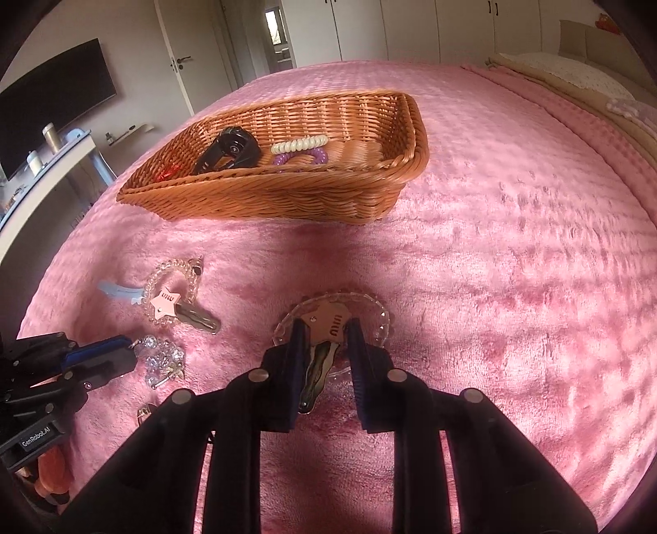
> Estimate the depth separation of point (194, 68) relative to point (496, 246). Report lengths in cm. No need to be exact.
138 cm behind.
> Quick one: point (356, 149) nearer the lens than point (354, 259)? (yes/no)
no
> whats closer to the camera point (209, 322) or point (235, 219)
Point (209, 322) is nearer.
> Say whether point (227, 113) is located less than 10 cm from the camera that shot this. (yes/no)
no
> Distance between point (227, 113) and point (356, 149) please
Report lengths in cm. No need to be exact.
Close to 19 cm.
